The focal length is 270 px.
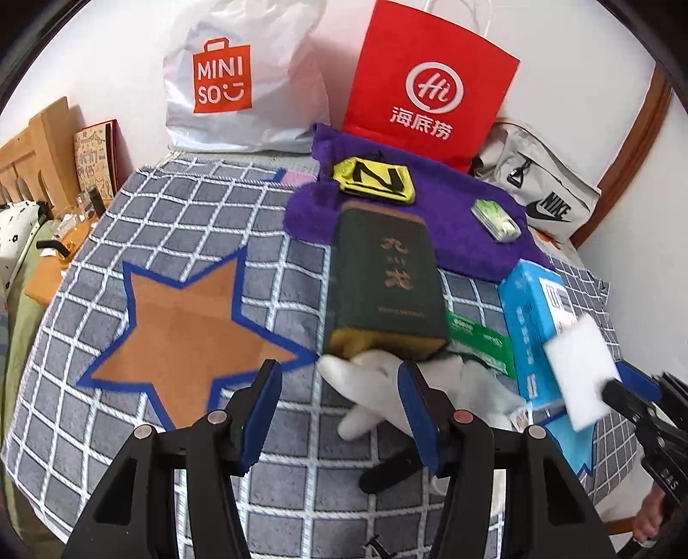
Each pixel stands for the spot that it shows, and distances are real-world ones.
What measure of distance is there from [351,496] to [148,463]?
0.141 metres

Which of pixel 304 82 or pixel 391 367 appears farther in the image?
pixel 304 82

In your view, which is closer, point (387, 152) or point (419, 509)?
point (419, 509)

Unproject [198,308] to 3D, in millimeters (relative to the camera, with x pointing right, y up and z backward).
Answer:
(-113, -8, -192)

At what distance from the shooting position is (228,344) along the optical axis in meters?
0.183

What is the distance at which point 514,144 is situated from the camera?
0.328 m

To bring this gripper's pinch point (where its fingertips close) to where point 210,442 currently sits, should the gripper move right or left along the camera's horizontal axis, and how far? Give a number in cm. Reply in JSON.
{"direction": "left", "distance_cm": 3.7}

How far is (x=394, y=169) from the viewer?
32.7cm

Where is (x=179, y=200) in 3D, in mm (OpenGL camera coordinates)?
(-186, 115, -250)

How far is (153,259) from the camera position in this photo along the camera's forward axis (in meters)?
0.203

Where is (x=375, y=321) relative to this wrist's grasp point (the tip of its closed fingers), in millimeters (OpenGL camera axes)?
(21, 22, -21)

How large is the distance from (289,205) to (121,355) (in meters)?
0.199

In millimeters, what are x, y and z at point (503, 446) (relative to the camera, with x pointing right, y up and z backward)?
(52, -47, -62)

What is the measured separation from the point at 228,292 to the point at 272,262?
48 mm

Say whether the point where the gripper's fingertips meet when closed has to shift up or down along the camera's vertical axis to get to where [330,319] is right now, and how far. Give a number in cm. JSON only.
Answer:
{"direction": "up", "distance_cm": 2.2}

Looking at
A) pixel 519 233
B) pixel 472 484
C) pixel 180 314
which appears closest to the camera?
pixel 472 484

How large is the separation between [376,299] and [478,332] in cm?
14.5

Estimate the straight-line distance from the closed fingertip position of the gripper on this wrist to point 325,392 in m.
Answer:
0.061

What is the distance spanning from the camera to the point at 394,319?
15.4cm

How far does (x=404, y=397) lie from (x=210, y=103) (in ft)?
1.190

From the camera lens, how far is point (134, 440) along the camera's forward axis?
0.055 m

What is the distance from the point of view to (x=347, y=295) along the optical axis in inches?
6.23

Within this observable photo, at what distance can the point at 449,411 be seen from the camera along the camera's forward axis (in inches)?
3.09

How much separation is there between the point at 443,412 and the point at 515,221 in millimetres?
408

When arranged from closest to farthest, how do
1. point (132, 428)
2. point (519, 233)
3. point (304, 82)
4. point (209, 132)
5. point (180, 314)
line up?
point (132, 428) → point (180, 314) → point (304, 82) → point (209, 132) → point (519, 233)

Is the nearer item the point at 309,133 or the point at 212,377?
the point at 212,377

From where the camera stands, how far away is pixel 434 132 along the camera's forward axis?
0.329 m
